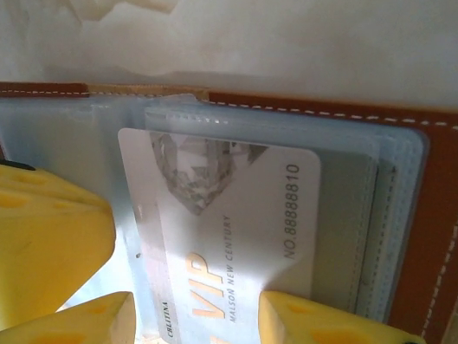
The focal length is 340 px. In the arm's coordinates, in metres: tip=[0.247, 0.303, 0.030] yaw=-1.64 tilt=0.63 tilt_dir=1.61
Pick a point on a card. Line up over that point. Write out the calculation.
Card: at (222, 218)
Where the gripper would land: (215, 288)
Gap right in the picture ≈ 0.000 m
Gap up in the picture ≈ 0.025 m
Picture right, in the arm's axes = (cos(yaw), sin(yaw)) = (cos(-1.64), sin(-1.64)) = (-0.069, -0.998)
Picture up, in the arm's axes = (-sin(yaw), cos(yaw)) = (0.998, -0.069)
Move = gap right × picture right + gap up × picture up = 0.000 × (-0.069, -0.998) + 0.025 × (0.998, -0.069) = (0.025, -0.002) m
Target = tip + move = (0.247, 0.303) + (0.025, -0.002) = (0.272, 0.301) m
Distance to move = √(0.025² + (-0.002)²) = 0.025 m
Already lined up (within 0.02 m)? 0.025 ≥ 0.02, so no
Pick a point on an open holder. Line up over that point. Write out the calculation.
Open holder: at (447, 192)
Where the gripper would land: (215, 288)
Gap right in the picture ≈ 0.043 m
Gap up in the picture ≈ 0.044 m
Picture right, in the arm's axes = (cos(yaw), sin(yaw)) = (cos(-1.64), sin(-1.64)) = (-0.069, -0.998)
Picture up, in the arm's axes = (-sin(yaw), cos(yaw)) = (0.998, -0.069)
Move = gap right × picture right + gap up × picture up = 0.043 × (-0.069, -0.998) + 0.044 × (0.998, -0.069) = (0.041, -0.046) m
Target = tip + move = (0.247, 0.303) + (0.041, -0.046) = (0.288, 0.257) m
Distance to move = √(0.041² + (-0.046)²) = 0.062 m
Already lined up (within 0.02 m)? 0.062 ≥ 0.02, so no
